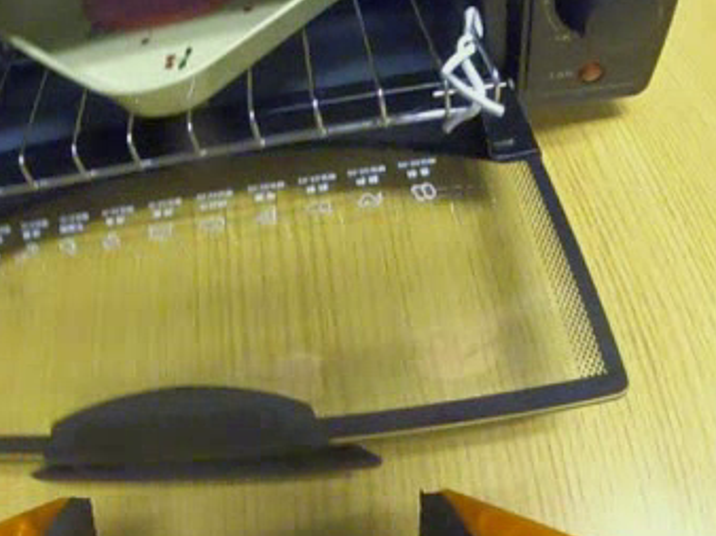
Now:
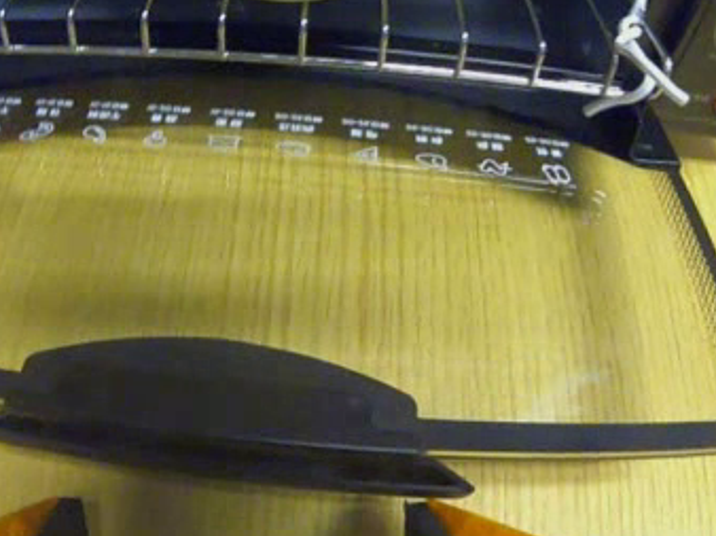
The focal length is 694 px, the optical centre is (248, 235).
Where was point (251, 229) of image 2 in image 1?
[208, 286]
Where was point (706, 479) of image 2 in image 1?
[628, 416]
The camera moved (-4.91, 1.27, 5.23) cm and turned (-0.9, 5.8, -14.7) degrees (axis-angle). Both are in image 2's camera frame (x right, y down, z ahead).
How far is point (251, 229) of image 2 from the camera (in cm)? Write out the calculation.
Match in image 1: (208, 286)
Lens distortion: too large to triangulate
Estimated depth ~ 21.9 cm
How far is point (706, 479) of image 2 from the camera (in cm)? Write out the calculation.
Match in image 1: (628, 416)
Lens distortion: too large to triangulate
Estimated depth ~ 16.6 cm
